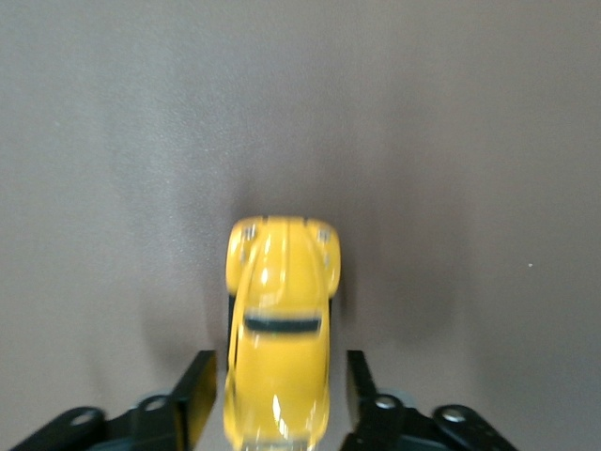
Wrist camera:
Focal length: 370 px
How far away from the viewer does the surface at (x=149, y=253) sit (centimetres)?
16.1 centimetres
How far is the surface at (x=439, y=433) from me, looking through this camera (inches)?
4.0 inches
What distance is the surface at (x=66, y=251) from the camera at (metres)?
0.158 metres
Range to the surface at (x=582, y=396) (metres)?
0.189 metres
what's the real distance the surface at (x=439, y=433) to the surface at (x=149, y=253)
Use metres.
0.131 metres
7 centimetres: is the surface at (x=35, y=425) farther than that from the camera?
Yes
